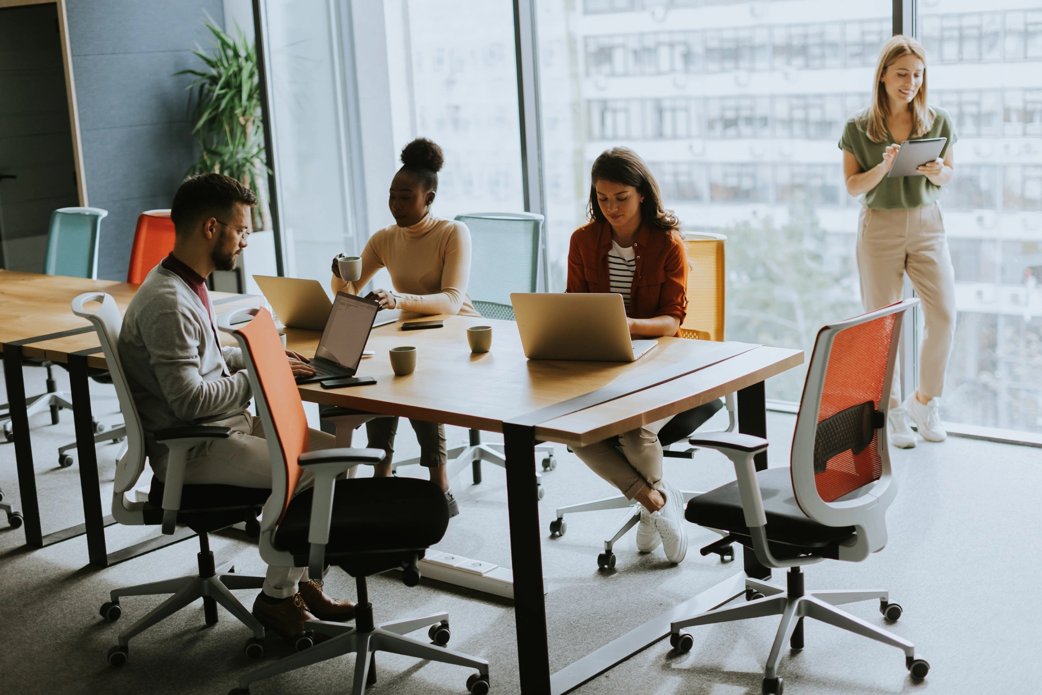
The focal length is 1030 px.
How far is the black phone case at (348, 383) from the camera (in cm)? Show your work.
Opposite edges: (320, 384), (375, 379)
Physical size ≈ 15.0 cm
Apparent size = √((375 - 320)² + (384 - 379)²) = 55 px
Depth = focal length · physical size / apparent size = 1030 · 15.0 / 55 = 280.9 cm
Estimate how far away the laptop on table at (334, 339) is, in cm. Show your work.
Opposite edges: (349, 294), (306, 383)
Physical size ≈ 28.1 cm
Apparent size = √((349 - 306)² + (383 - 294)²) = 99 px
Depth = focal length · physical size / apparent size = 1030 · 28.1 / 99 = 292.4 cm
